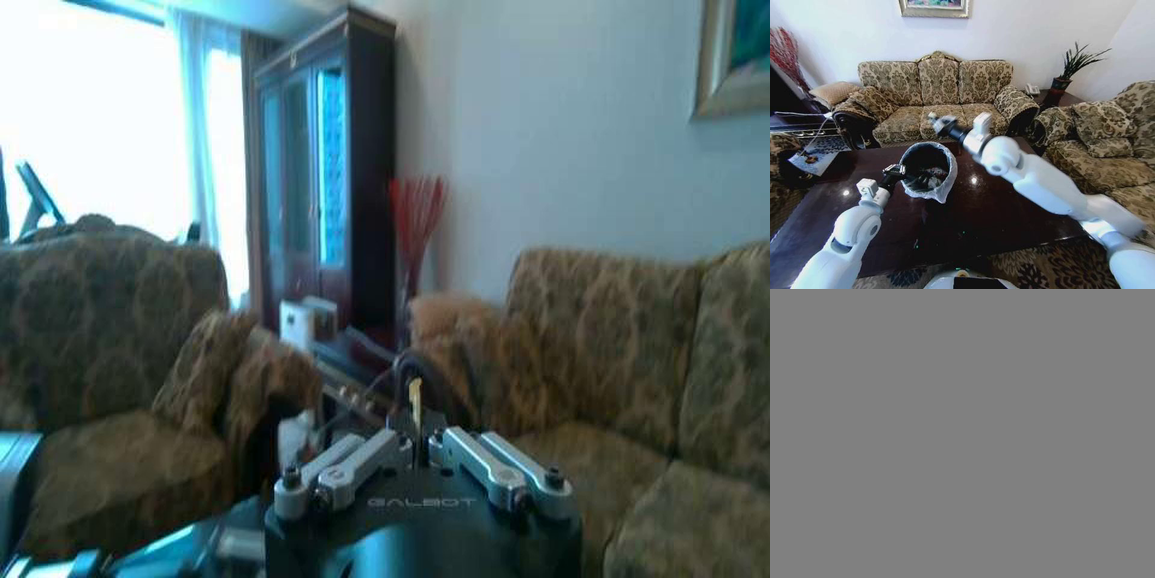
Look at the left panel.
[request] Which object, the spot at pixel (661,331) or the spot at pixel (151,198), has more distance to the camera?
a. the spot at pixel (151,198)
b. the spot at pixel (661,331)
[reply] a
[request] Would the spot at pixel (427,363) be more than 300 centimeters from the camera in this shot?
a. Yes
b. No
[reply] b
[request] What's the range from the camera to the spot at pixel (67,51)?
a. 546 centimeters
b. 950 centimeters
c. 313 centimeters
d. 1655 centimeters
[reply] c
[request] Tell me how far into the scene the spot at pixel (183,50) sits, measured from the camera.
a. 640 centimeters
b. 353 centimeters
c. 1159 centimeters
d. 195 centimeters
[reply] b
